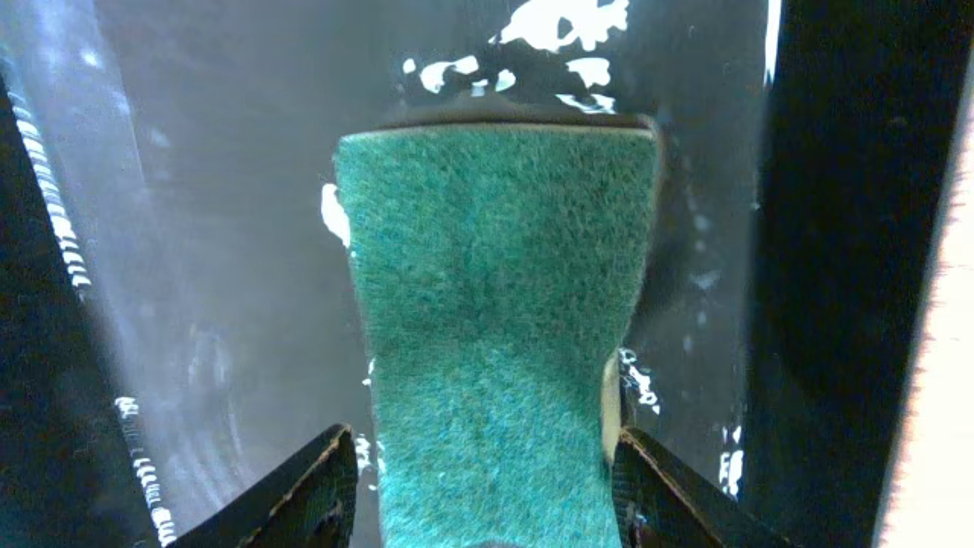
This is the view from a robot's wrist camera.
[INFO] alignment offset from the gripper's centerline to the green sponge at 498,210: right: 0.003 m; up: 0.040 m
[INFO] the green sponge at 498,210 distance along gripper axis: 0.026 m
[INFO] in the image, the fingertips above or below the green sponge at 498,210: below
